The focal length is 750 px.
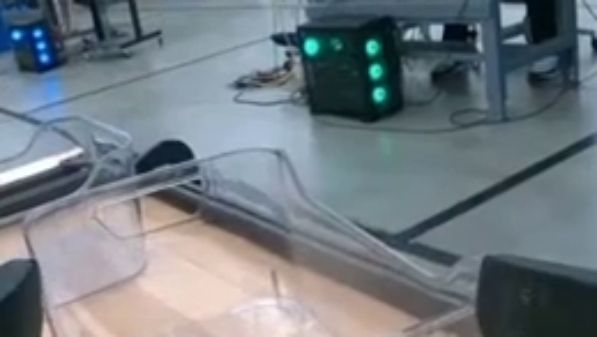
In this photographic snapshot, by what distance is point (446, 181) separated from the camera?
2887mm

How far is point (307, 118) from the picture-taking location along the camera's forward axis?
12.478 feet

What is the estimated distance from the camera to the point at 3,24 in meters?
5.17

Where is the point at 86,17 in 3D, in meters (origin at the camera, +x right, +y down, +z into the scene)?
(-1.606, -1.141, 5.519)

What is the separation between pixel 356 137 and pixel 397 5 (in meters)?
0.63

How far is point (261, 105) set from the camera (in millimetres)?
4056

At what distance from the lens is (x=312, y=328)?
47.6cm

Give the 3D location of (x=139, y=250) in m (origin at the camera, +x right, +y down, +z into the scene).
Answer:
(-0.128, 0.065, 0.590)

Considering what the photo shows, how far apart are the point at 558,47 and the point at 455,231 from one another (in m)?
1.56

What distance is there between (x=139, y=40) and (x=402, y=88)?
2.23 m

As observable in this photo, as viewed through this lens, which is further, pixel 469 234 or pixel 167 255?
pixel 469 234

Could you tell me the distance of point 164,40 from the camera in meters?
5.35

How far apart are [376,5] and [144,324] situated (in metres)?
3.18

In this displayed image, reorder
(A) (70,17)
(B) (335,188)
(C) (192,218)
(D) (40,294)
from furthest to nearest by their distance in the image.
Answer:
(A) (70,17) > (B) (335,188) > (C) (192,218) > (D) (40,294)

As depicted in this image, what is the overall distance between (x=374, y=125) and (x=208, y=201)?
9.751 feet

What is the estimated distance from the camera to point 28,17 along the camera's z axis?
5.24 m

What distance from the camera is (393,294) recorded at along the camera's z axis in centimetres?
44.9

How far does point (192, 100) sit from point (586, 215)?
243.2cm

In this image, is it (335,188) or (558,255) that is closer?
(558,255)

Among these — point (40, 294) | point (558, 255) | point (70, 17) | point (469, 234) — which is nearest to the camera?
point (40, 294)

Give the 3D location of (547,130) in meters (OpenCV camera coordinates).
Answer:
(1.004, -0.156, 3.225)

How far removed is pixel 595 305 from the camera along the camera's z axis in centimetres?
8.7

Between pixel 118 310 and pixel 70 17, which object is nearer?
pixel 118 310
